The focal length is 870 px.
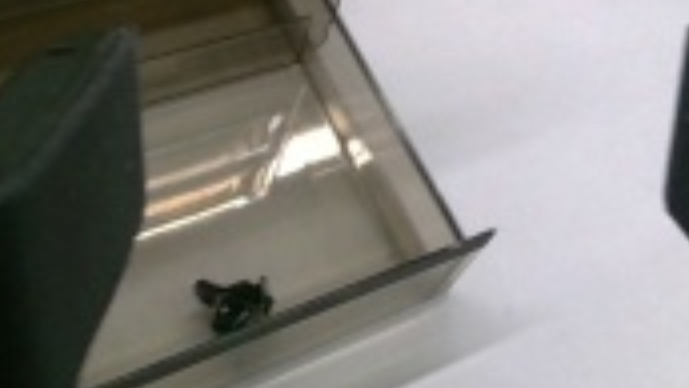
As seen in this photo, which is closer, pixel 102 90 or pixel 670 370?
pixel 102 90

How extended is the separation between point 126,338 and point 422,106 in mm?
90

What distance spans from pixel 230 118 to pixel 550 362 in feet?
0.294

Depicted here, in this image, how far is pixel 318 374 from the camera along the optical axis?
18.0 centimetres

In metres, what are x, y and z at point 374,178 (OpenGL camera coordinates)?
(0.007, 0.004, -0.204)

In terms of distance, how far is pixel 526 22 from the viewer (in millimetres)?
238

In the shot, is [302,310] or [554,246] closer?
[302,310]

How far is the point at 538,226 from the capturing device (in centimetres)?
20.6

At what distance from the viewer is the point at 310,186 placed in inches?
7.87

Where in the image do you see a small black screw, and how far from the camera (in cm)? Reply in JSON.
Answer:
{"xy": [234, 302], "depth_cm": 18.2}

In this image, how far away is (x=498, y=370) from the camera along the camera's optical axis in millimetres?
187

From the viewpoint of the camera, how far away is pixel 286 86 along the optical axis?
0.212 metres

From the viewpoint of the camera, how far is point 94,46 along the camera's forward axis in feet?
0.308

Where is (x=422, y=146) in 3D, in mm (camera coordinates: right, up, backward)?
(19, 12, -211)

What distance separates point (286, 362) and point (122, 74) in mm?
99

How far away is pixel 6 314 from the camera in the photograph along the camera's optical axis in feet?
0.240

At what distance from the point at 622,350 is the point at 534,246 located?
29 mm

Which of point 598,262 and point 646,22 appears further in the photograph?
point 646,22
